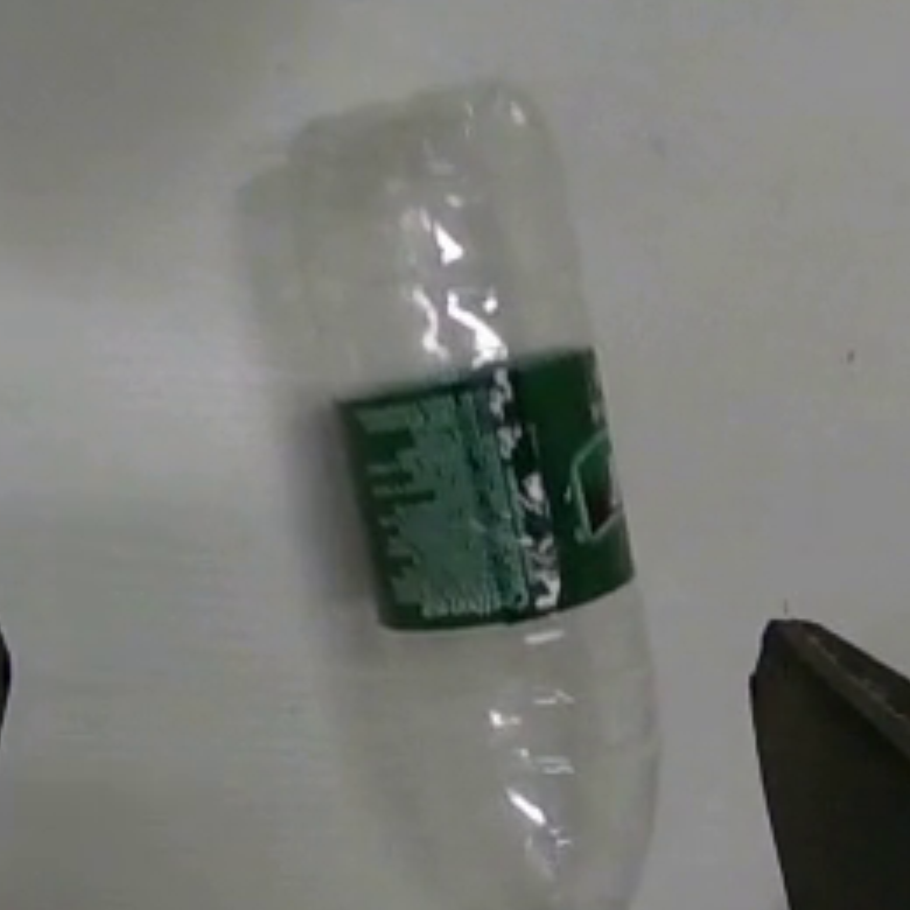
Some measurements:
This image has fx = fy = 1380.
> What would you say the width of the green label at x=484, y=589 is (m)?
0.056 m
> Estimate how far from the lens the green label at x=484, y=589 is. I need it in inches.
The depth is 11.6 in.
